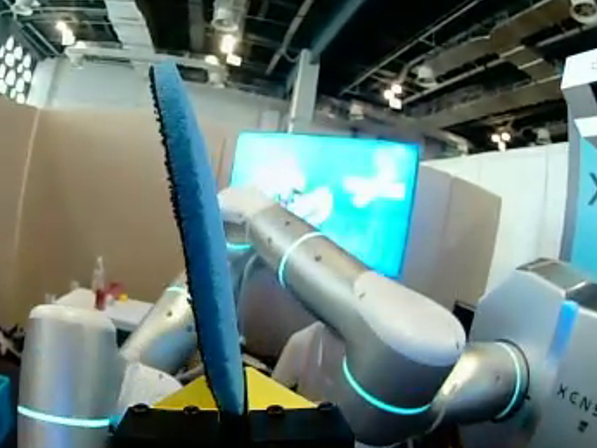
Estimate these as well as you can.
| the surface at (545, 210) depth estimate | 8.1 feet |
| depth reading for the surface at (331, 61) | 21.7 feet |
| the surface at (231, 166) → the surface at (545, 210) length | 8.1 feet |
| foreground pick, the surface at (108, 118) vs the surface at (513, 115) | the surface at (108, 118) |
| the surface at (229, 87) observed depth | 24.3 feet |
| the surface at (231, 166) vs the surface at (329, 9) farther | the surface at (329, 9) |
